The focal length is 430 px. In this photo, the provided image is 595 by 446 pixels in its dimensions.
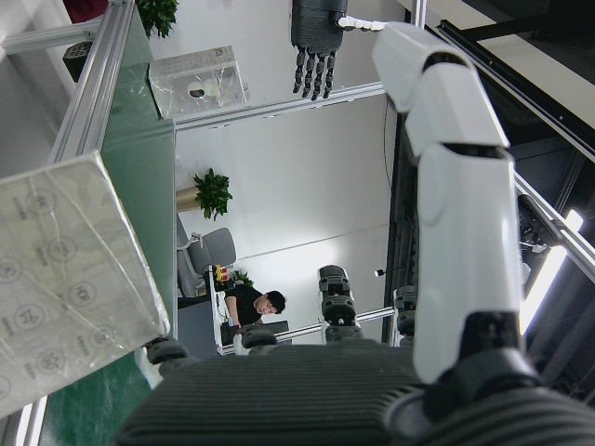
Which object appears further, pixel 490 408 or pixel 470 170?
pixel 470 170

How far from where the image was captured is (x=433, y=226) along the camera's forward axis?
18.3cm

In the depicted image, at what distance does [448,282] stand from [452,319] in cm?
1.4

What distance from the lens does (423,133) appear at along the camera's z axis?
20.2 centimetres

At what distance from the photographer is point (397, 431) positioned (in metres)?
0.16

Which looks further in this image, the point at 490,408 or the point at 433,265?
the point at 433,265

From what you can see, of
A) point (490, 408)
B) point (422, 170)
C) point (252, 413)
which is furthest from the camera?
point (422, 170)

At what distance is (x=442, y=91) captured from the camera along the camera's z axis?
0.20m

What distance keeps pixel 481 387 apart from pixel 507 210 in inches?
2.80

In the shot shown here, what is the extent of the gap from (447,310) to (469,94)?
0.331 ft

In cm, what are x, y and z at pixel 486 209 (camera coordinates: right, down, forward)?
(7.5, -0.7, 17.3)

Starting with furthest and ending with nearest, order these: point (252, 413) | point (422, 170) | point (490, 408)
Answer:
point (422, 170), point (252, 413), point (490, 408)

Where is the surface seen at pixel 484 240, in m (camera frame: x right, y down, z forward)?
(0.073, 0.006, 0.169)

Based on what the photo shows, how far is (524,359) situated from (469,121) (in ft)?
0.33

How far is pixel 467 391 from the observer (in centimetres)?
15.1

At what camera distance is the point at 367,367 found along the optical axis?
19.1 centimetres

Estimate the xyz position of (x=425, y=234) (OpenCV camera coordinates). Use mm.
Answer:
(55, 4, 187)

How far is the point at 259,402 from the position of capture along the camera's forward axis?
170mm

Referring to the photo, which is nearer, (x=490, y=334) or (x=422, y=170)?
(x=490, y=334)

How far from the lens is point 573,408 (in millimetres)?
138

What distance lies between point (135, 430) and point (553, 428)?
0.15m

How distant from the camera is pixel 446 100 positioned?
0.20 m
